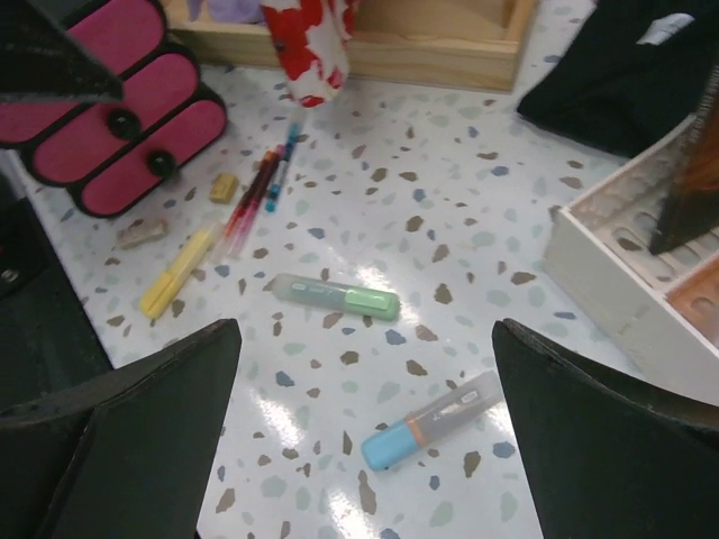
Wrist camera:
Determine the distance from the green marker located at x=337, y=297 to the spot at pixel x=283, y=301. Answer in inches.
2.2 in

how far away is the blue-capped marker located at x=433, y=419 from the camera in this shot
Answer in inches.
13.1 in

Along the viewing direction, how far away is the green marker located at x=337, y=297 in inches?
15.6 in

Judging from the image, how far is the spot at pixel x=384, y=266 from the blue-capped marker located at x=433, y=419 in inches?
5.7 in

